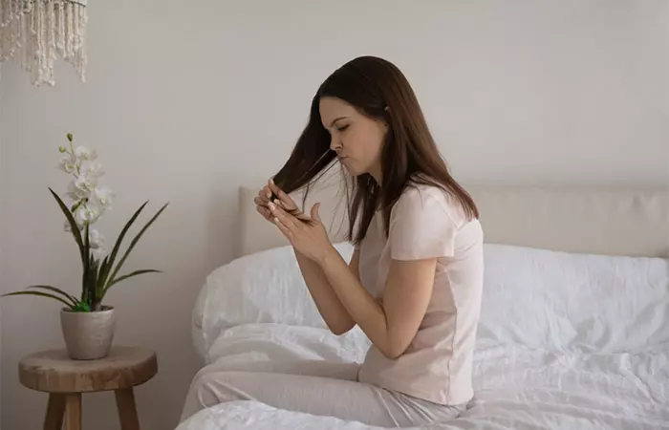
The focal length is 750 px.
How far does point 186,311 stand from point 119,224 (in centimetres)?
37

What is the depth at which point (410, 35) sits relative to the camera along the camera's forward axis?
248 cm

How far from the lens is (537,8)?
8.13 ft

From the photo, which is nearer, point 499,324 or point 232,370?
point 232,370

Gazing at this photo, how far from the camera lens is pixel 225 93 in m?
2.47

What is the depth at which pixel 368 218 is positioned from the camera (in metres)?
1.52

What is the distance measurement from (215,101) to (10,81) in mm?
662

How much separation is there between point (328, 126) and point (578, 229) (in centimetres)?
120

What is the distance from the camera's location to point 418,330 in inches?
53.4

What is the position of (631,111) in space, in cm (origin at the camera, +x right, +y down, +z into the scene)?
(98, -34, 247)

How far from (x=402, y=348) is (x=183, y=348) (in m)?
1.37

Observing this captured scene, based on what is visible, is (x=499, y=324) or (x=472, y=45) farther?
(x=472, y=45)

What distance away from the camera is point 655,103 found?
2465 mm

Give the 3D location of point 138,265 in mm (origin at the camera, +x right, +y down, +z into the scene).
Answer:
(-651, 166, 2475)

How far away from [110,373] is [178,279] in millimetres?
550

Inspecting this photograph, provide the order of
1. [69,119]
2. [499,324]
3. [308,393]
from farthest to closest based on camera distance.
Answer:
1. [69,119]
2. [499,324]
3. [308,393]

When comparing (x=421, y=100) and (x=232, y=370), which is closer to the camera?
(x=232, y=370)

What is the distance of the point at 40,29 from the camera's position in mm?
2086

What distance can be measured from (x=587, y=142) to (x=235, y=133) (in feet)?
3.84

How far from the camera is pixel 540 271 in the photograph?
2.07m

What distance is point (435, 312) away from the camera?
135cm

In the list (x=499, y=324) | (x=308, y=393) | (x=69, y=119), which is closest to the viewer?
(x=308, y=393)

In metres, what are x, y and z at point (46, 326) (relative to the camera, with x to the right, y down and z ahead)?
(-0.95, 0.37, 2.46)
